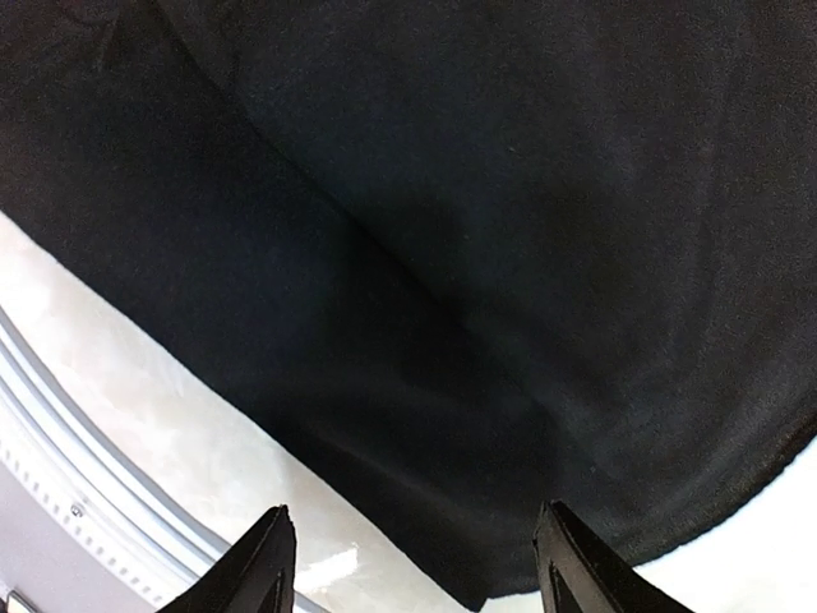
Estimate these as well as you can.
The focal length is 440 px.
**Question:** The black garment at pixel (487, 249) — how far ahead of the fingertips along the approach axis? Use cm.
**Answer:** 7.0 centimeters

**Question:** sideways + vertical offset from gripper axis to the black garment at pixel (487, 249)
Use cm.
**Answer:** 2.4 centimeters to the right, 4.5 centimeters up

